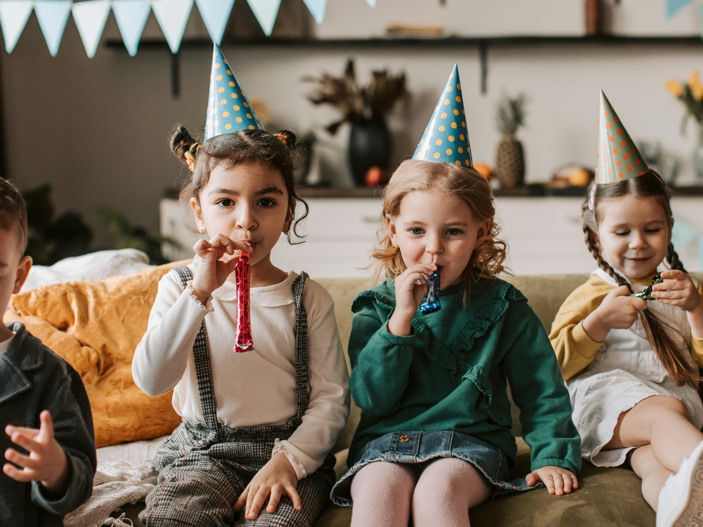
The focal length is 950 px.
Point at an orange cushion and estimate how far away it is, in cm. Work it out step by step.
Pixel: (102, 347)
Edge pixels: (70, 282), (149, 438)
Apparent size = sqrt((149 - 70)**2 + (438 - 282)**2) = 175 px
Physical size ~ 31.1 cm
Depth = focal length * physical size / apparent size = 950 * 31.1 / 175 = 168.8 cm
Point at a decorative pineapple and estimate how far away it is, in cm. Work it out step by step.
Pixel: (510, 142)
Edge pixels: (509, 186), (511, 97)
Apparent size = sqrt((511 - 509)**2 + (186 - 97)**2) = 89 px
Physical size ~ 29.1 cm
Depth = focal length * physical size / apparent size = 950 * 29.1 / 89 = 310.6 cm
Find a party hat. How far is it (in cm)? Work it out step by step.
Pixel: (448, 129)
Edge pixels: (443, 162), (455, 64)
Apparent size = sqrt((455 - 443)**2 + (162 - 64)**2) = 99 px
Physical size ~ 16.1 cm
Depth = focal length * physical size / apparent size = 950 * 16.1 / 99 = 154.5 cm
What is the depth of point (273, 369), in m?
1.484
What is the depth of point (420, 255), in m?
1.493
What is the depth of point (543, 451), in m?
1.496
